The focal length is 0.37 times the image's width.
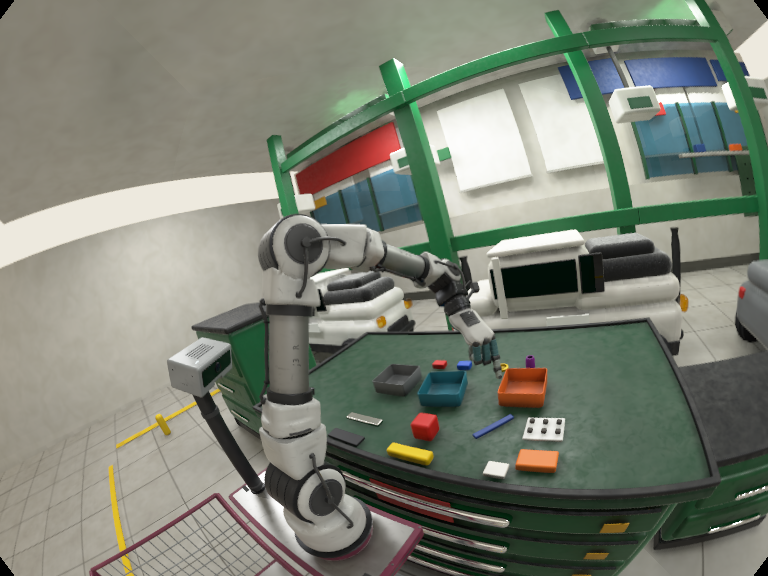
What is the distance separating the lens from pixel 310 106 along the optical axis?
3456 mm

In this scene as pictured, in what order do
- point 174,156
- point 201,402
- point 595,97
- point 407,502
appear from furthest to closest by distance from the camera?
point 174,156, point 595,97, point 407,502, point 201,402

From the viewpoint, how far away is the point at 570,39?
1417 mm

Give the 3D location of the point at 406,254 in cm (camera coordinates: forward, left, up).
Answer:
(58.2, -4.7, 7.0)

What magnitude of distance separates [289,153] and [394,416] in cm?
493.3

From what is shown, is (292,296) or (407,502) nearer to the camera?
(292,296)

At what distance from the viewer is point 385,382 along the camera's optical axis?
100.7 centimetres

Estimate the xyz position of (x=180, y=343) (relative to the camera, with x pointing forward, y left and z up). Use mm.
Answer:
(4197, 3749, -1022)

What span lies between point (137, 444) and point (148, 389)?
74.54 inches

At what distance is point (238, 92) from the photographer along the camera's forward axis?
246.1 cm

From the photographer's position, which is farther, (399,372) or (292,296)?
(399,372)

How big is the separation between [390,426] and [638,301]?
1.896 meters

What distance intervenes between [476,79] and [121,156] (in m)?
5.419

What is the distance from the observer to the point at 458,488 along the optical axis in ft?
1.577

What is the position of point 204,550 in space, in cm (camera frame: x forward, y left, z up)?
(92.7, 109.7, -160.5)

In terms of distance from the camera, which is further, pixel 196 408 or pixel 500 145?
pixel 500 145

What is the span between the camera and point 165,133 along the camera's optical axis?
8.247 ft

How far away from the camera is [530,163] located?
147.25 inches

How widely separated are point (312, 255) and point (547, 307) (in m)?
1.995

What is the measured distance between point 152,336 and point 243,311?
10.957 feet

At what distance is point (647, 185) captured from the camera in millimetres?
2607

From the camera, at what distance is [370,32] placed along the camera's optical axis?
2.077 meters

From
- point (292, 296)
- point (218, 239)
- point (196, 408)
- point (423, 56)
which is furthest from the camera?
point (218, 239)
